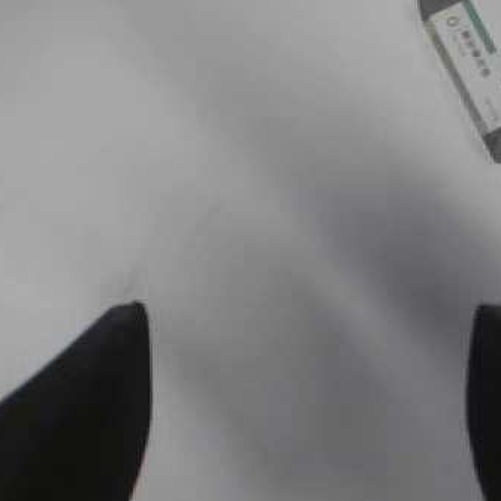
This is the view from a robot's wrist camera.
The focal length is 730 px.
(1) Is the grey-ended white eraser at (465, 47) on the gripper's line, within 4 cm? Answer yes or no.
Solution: No.
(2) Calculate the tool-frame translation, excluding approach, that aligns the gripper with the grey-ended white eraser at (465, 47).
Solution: Right by 5.5 cm, then up by 2.3 cm.
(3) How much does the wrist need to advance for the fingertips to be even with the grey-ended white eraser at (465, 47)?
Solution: 14.7 cm.
